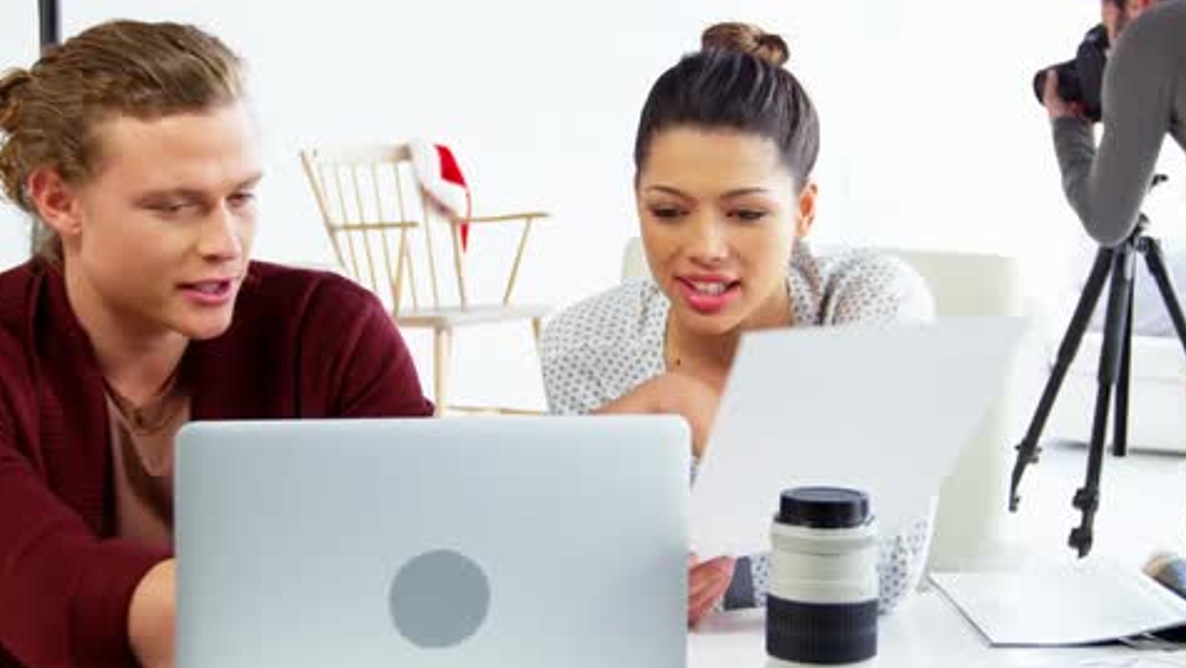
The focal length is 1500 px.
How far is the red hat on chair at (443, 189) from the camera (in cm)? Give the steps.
Edge pixels: (419, 139), (464, 251)
Real size ≈ 36.1 cm
Size in pixels = √((464 - 419)² + (251 - 139)²) = 121 px
Distance = focal length × real size / size in pixels = 1500 × 36.1 / 121 = 447.5 cm
